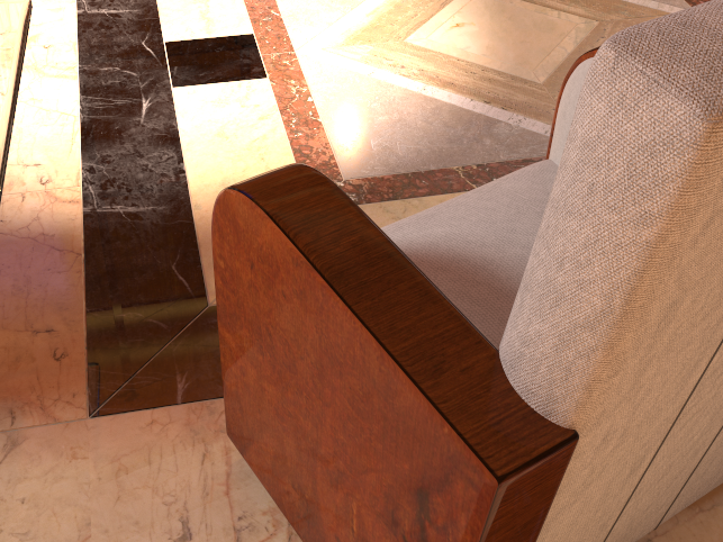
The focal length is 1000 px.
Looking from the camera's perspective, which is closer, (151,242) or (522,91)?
(151,242)

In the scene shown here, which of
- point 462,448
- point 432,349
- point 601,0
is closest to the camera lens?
point 462,448

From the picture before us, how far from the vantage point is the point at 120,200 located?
2.11 m

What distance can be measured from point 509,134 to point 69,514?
133cm

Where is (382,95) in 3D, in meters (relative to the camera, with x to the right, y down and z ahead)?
(0.05, -0.44, 2.46)

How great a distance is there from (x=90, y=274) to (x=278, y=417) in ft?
2.42

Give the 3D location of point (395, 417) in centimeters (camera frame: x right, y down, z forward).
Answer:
(3, 15, 105)

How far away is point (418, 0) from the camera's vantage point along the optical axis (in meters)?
2.84

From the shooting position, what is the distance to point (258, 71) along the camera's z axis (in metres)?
2.52

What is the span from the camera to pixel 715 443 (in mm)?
1336

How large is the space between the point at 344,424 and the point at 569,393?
324 millimetres

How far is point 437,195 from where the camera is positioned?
2161 millimetres

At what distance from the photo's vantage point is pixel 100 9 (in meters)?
2.75

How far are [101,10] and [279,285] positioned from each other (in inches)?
73.0

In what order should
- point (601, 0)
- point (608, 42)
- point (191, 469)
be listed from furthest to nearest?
1. point (601, 0)
2. point (191, 469)
3. point (608, 42)

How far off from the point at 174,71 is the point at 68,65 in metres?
0.28

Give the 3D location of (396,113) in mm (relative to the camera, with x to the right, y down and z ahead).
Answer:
(84, -382, 2396)

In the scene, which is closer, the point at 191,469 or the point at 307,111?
the point at 191,469

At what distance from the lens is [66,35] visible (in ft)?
8.66

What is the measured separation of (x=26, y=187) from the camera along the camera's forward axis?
2133mm

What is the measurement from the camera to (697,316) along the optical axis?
93cm

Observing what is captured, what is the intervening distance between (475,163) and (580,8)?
857 millimetres

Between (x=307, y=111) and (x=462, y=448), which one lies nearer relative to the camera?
(x=462, y=448)
